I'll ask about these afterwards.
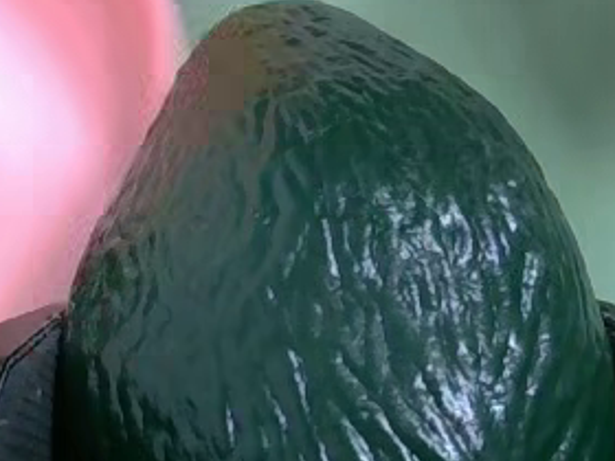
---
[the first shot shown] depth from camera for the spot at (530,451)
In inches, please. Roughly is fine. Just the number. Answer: 3
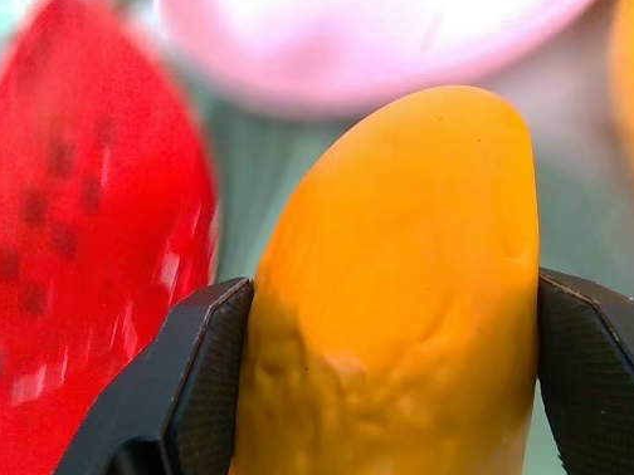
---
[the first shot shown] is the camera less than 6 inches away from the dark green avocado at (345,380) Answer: Yes.
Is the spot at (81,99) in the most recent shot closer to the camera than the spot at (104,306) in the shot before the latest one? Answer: No.
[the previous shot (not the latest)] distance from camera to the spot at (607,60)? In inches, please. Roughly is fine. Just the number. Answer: 7
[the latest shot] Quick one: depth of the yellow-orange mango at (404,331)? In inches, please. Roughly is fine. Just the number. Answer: 3
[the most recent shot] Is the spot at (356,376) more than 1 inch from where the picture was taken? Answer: Yes.
